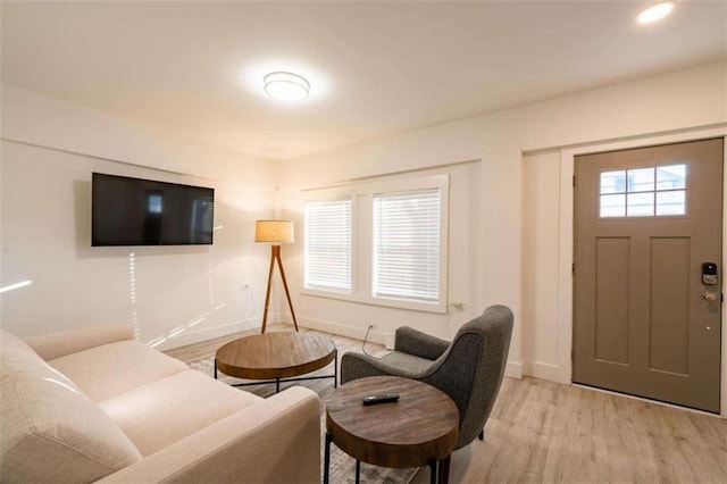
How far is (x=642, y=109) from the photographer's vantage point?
2551 mm

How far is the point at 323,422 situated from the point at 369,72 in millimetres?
2670

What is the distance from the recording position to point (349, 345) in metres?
3.97

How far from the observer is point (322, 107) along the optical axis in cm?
312

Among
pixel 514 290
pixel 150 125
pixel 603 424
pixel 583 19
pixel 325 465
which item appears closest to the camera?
pixel 325 465

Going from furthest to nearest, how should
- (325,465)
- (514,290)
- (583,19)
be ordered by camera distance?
(514,290) > (583,19) > (325,465)

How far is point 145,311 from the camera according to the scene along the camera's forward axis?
3.61m

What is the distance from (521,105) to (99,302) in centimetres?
468

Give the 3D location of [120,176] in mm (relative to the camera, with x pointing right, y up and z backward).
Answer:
(-2531, 682, -3301)

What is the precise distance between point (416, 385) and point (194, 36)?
2.55 m

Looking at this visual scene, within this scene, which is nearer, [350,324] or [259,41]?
[259,41]

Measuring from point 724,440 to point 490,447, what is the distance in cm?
154

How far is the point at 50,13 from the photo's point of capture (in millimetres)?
1881

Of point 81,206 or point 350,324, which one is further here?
point 350,324

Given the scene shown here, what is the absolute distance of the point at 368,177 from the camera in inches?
163

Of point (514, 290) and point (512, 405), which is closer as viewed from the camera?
point (512, 405)

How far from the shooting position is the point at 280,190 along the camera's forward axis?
5.10 m

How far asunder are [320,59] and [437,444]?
97.0 inches

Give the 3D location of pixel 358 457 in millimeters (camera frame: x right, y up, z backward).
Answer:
(-20, -860, -1264)

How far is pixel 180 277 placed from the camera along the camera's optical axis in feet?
12.9

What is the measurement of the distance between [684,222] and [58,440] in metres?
3.73

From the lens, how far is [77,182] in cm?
313

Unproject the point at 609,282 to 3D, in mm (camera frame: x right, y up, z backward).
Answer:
(2139, -351, -2750)
